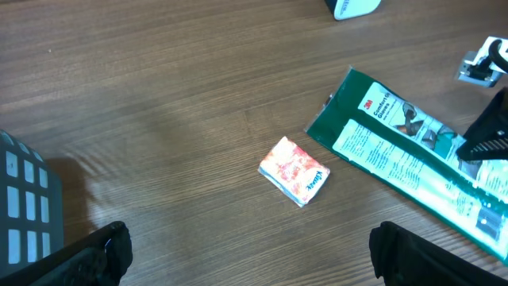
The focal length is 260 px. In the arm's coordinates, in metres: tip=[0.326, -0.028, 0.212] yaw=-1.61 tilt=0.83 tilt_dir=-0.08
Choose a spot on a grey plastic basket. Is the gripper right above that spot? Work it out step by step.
Grey plastic basket: pixel (30, 185)
Spot straight below the gripper: (244, 241)
Gap right in the picture: about -0.215 m
Gap up in the picture: about 0.048 m
Picture right, in the arm's axes = (cos(yaw), sin(yaw)) = (cos(-1.61), sin(-1.61)) = (-0.039, -0.999)
Picture up, in the arm's axes = (-sin(yaw), cos(yaw)) = (0.999, -0.039)
Move = gap right * picture right + gap up * picture up = -0.215 * (-0.039, -0.999) + 0.048 * (0.999, -0.039) = (0.056, 0.213) m
Target = tip + move = (0.326, -0.028) + (0.056, 0.213) = (0.382, 0.185) m
Length of the move = sqrt(0.056^2 + 0.213^2) = 0.220 m
Lined up (within 0.02 m)? 0.220 >= 0.02, so no
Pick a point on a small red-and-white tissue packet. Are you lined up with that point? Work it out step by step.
Small red-and-white tissue packet: pixel (290, 168)
Spot straight below the gripper: (244, 241)
Gap right in the picture: about 0.053 m
Gap up in the picture: about 0.084 m
Picture right, in the arm's axes = (cos(yaw), sin(yaw)) = (cos(-1.61), sin(-1.61)) = (-0.039, -0.999)
Picture up, in the arm's axes = (-sin(yaw), cos(yaw)) = (0.999, -0.039)
Move = gap right * picture right + gap up * picture up = 0.053 * (-0.039, -0.999) + 0.084 * (0.999, -0.039) = (0.082, -0.056) m
Target = tip + move = (0.326, -0.028) + (0.082, -0.056) = (0.408, -0.084) m
Length of the move = sqrt(0.082^2 + (-0.056)^2) = 0.099 m
Lined up (within 0.02 m)? 0.099 >= 0.02, so no
